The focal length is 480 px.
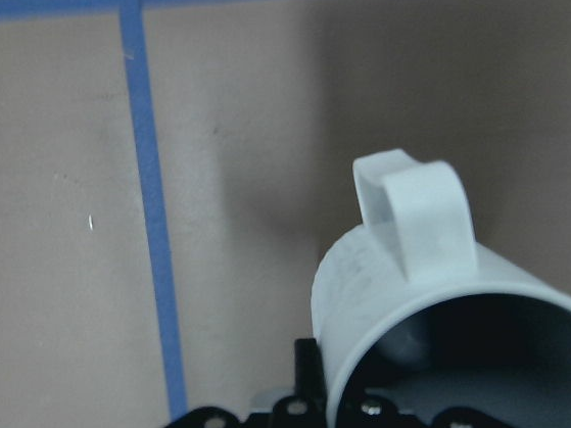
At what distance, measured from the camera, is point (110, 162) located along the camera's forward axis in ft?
0.755

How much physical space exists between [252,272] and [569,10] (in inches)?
7.56

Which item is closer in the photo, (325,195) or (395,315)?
(395,315)

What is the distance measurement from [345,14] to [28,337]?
0.231 meters

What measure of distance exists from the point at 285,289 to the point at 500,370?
10.7cm

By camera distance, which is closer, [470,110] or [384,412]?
[384,412]

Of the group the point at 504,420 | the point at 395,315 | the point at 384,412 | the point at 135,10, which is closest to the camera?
the point at 384,412

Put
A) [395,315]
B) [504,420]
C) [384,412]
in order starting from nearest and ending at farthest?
1. [384,412]
2. [395,315]
3. [504,420]

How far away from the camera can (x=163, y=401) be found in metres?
0.266

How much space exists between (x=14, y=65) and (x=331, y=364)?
0.195m

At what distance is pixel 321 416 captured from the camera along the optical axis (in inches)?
4.28

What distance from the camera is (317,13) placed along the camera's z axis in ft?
0.703

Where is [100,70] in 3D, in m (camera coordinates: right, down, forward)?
(-0.085, -0.066, 0.218)

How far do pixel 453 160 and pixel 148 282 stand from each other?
0.165 meters

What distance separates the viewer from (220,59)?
0.717ft

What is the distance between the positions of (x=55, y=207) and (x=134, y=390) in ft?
0.359

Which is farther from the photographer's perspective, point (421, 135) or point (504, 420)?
point (421, 135)

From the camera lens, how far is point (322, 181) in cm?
23.5

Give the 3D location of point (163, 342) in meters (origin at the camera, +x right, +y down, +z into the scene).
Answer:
(-0.066, 0.069, 0.257)

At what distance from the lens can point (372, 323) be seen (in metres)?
0.132

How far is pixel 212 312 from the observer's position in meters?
0.252

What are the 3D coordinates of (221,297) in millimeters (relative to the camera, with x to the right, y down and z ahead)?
(-34, 44, 250)

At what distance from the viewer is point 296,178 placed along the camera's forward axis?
235 millimetres
